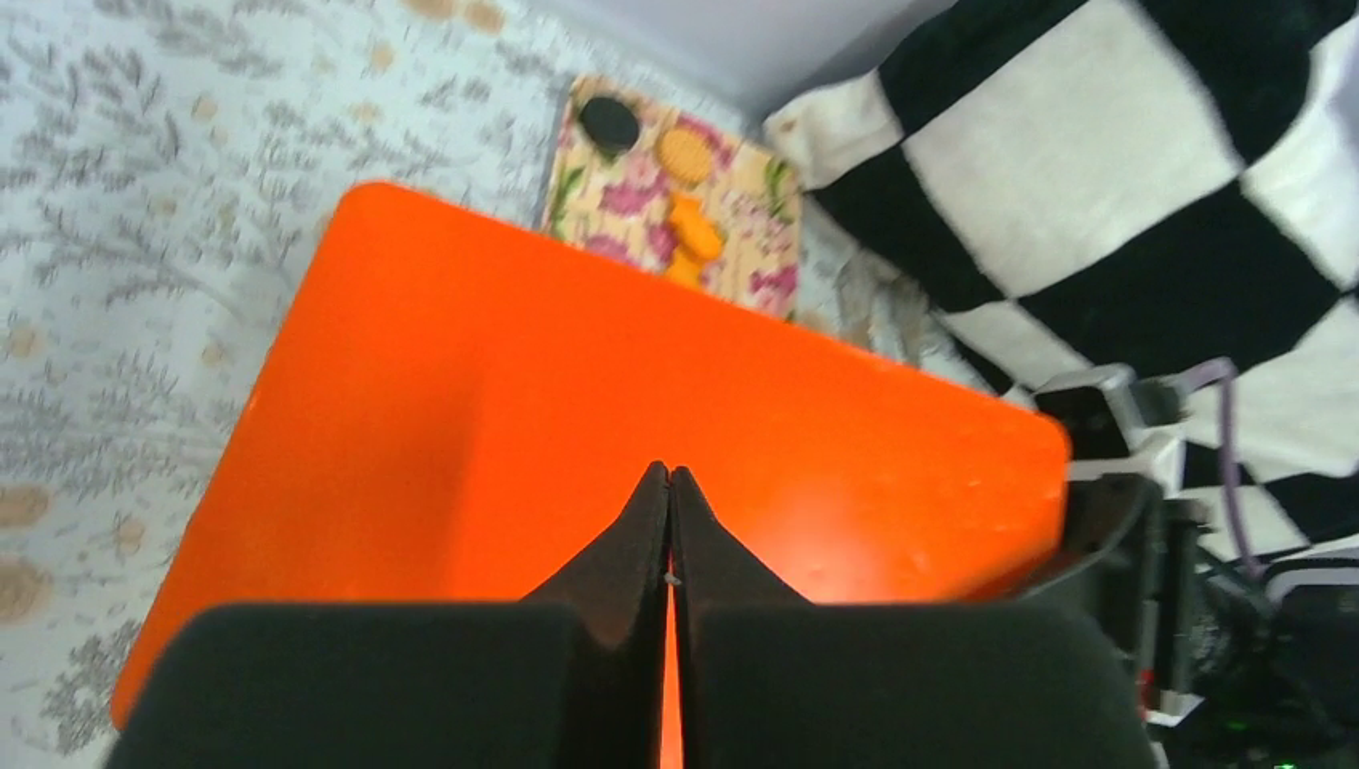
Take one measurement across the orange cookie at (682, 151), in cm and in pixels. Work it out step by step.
Real span ≈ 4.8 cm
Opposite edges: (664, 133), (707, 176)
Apparent span = √((707 − 664)² + (176 − 133)²) = 61 px
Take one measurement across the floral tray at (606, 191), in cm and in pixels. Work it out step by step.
Real span ≈ 21.5 cm
Opposite edges: (557, 151), (799, 237)
Apparent span = √((799 − 557)² + (237 − 151)²) = 257 px
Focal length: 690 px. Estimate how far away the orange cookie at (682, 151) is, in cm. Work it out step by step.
Depth = focal length × real span / apparent span = 690 × 4.8 / 61 = 54.3 cm
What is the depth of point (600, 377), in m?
0.243
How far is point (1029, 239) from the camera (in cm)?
48.6
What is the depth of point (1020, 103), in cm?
45.3
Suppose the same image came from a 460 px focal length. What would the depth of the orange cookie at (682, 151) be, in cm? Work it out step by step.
Depth = focal length × real span / apparent span = 460 × 4.8 / 61 = 36.2 cm
